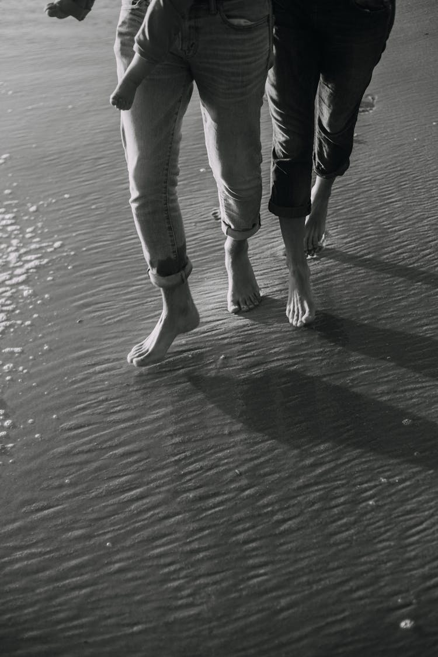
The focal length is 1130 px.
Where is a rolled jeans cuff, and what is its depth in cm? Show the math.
Position in the image: (171, 278)
Edges: (152, 282), (191, 272)
Size in pixels = sqrt((191 - 152)**2 + (282 - 272)**2) = 40 px
Actual size ~ 14.0 cm
Distance from the camera = focal length * actual size / size in pixels = 1130 * 14.0 / 40 = 395.5 cm
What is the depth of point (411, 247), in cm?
453.8
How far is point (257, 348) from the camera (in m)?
4.050
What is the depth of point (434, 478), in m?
3.482
